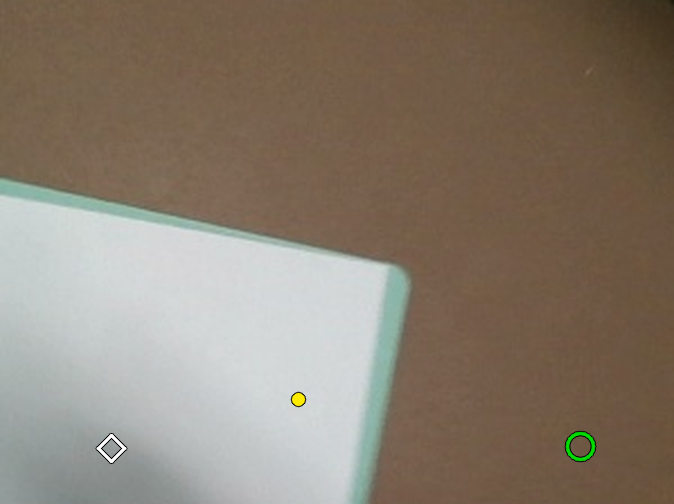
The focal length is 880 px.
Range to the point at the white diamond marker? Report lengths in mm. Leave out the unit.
348

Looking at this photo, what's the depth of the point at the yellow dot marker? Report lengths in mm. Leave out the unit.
364

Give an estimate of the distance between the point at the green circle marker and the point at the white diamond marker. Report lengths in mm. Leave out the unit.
204

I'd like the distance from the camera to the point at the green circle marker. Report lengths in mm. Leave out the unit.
384

